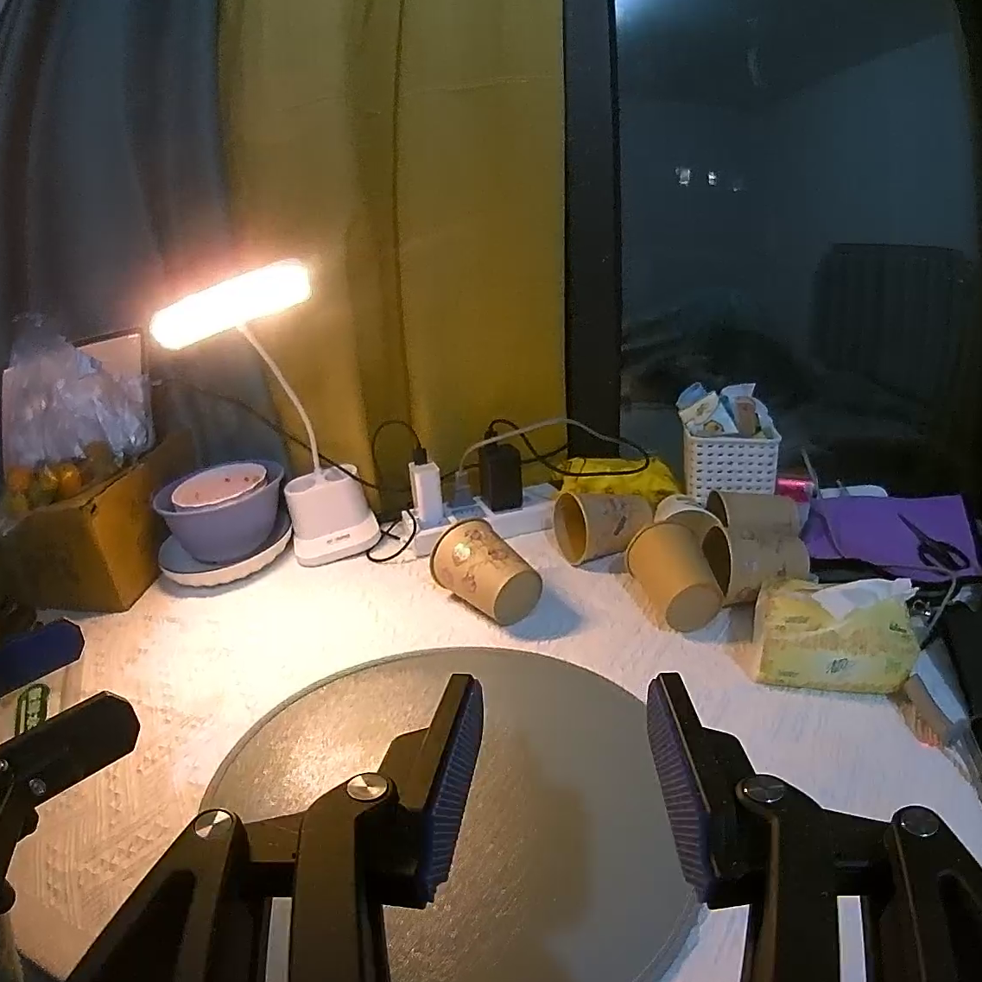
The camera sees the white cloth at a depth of 39 cm.
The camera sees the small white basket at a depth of 54 cm.
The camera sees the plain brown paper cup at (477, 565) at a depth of 44 cm.
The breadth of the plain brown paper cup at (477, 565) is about 6 cm.
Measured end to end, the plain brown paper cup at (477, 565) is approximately 10 cm.
